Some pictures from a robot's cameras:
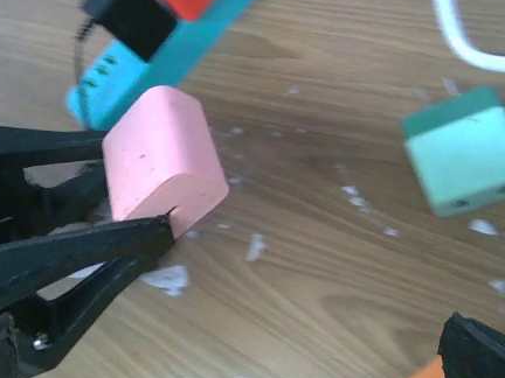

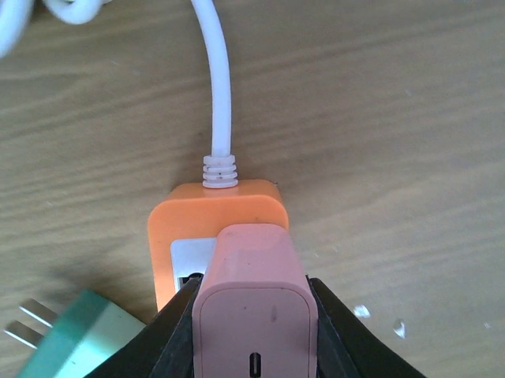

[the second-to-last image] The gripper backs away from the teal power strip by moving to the right.
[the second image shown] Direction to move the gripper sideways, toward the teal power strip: left.
